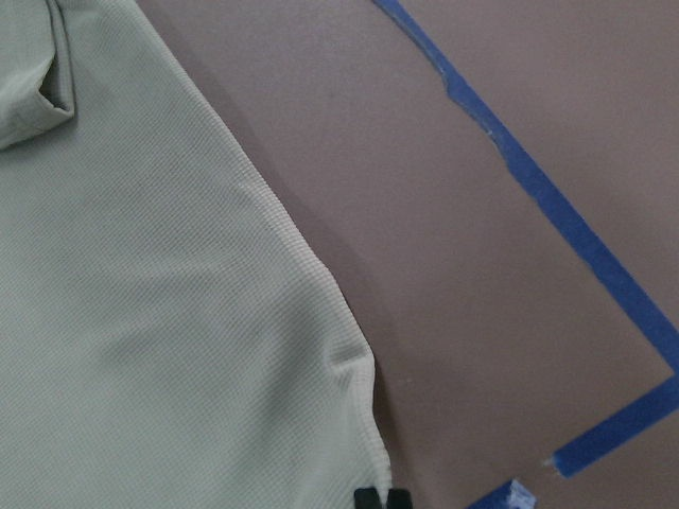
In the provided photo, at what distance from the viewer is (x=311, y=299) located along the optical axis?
0.201m

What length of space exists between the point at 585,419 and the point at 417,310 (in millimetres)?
72

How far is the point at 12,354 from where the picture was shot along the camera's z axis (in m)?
0.242

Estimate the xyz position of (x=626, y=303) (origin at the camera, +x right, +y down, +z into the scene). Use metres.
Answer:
(0.106, 0.019, 0.181)

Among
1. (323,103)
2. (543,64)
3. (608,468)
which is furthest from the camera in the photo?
(323,103)

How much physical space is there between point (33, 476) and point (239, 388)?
116mm

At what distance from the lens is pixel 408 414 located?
0.195m

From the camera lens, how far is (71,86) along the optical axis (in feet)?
0.818

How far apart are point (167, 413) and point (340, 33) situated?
18.7 centimetres

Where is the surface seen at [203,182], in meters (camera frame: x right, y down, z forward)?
(-0.063, -0.032, 0.224)

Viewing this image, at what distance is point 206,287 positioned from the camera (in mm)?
217

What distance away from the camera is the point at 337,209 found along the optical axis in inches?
8.35

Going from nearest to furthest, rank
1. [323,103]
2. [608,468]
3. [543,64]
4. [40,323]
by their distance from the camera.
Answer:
[608,468]
[543,64]
[323,103]
[40,323]

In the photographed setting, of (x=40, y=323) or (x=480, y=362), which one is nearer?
(x=480, y=362)

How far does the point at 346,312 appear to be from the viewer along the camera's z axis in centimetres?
19.6

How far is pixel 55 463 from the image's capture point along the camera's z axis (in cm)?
22.9

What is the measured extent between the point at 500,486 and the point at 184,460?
13.1cm

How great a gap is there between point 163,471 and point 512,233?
0.180 m

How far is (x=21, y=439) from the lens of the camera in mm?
235

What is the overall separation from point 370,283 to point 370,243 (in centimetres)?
1.7

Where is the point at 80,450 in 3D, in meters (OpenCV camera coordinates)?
(-0.121, 0.092, 0.227)

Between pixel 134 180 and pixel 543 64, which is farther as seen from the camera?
pixel 134 180

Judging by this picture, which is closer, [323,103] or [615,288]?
[615,288]
